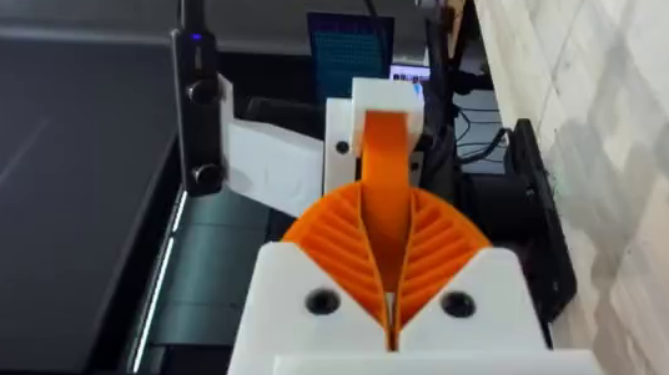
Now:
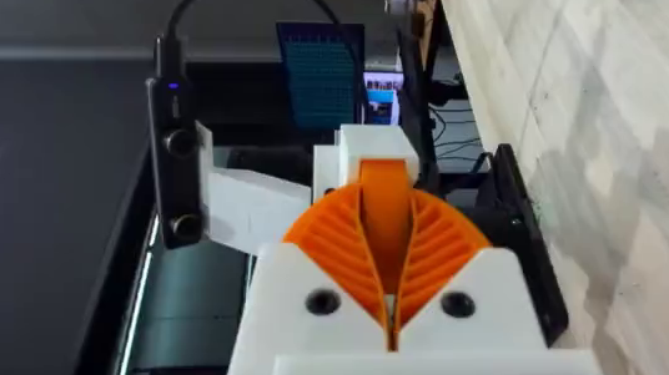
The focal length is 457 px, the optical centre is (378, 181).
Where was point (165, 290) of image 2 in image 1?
[184, 272]
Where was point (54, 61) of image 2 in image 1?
[92, 43]
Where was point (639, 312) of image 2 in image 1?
[648, 272]
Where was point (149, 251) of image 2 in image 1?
[172, 236]
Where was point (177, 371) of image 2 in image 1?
[192, 348]
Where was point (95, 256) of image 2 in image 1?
[120, 232]
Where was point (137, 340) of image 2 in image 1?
[156, 318]
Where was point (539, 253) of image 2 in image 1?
[551, 222]
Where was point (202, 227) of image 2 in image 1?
[222, 177]
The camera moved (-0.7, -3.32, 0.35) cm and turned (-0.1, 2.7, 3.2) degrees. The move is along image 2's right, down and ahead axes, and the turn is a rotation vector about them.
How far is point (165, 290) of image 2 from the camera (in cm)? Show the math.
Match in image 1: (184, 272)
Lens distortion: small
With the camera's turn undone = (184, 272) rotated by (0.1, -2.7, -3.2) degrees = (164, 285)
Disparity in y = 285 - 290 = -5 px, too small to triangulate
Depth ~ 261.9 cm
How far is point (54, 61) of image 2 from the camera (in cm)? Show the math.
Match in image 1: (92, 43)
Lens distortion: small
With the camera's turn undone = (92, 43) rotated by (0.1, -2.7, -3.2) degrees = (53, 55)
Disparity in y = 55 - 61 = -6 px, too small to triangulate
Depth ~ 282.7 cm
